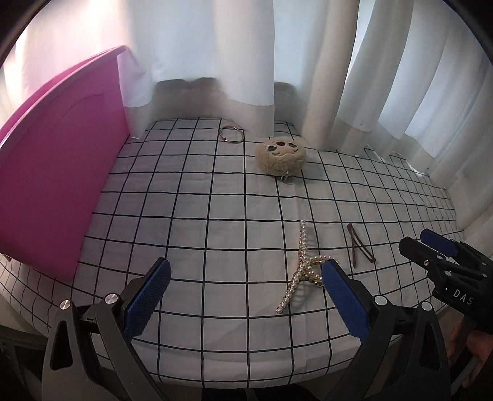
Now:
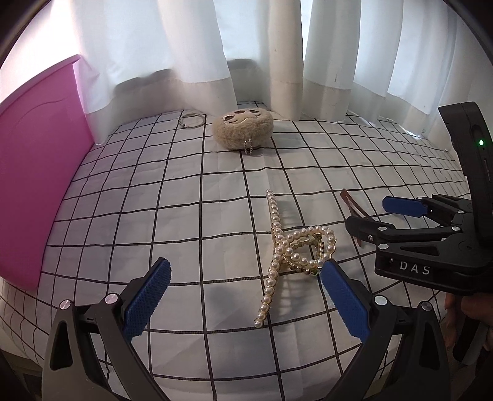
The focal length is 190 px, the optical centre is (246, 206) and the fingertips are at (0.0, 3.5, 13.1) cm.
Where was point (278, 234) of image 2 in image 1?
[305, 255]
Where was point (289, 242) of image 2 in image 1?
[310, 262]
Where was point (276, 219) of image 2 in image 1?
[305, 244]
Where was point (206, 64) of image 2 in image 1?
[256, 89]
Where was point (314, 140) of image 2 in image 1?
[333, 173]
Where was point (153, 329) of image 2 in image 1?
[202, 315]
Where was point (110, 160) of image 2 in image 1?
[152, 160]
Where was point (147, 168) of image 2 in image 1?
[194, 178]
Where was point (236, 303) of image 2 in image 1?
[269, 298]
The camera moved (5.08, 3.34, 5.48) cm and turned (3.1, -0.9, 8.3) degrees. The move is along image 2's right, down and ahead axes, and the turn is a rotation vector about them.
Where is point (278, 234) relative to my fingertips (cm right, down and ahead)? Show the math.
Match in image 1: (305, 255)
Lens distortion: too large to triangulate
Depth ≈ 13.4 cm
Right of the camera = (x − centre x) × depth / focal length = (278 − 246) × 13.4 / 190 = 2.3 cm
Down from the camera = (y − centre y) × depth / focal length = (234 − 206) × 13.4 / 190 = 2.0 cm
Offset = (right, down, depth) − fingertips = (2.3, 2.0, 13.4) − (0.0, 3.5, 13.1) = (2.3, -1.5, 0.3) cm
Between the fingers? maybe
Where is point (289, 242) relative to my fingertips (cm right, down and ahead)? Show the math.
Match in image 1: (310, 262)
Lens distortion: too large to triangulate
Depth ≈ 12.8 cm
Right of the camera = (x − centre x) × depth / focal length = (289 − 246) × 12.8 / 190 = 2.9 cm
Down from the camera = (y − centre y) × depth / focal length = (242 − 206) × 12.8 / 190 = 2.4 cm
Offset = (right, down, depth) − fingertips = (2.9, 2.4, 12.8) − (0.0, 3.5, 13.1) = (2.9, -1.1, -0.3) cm
Between the fingers? maybe
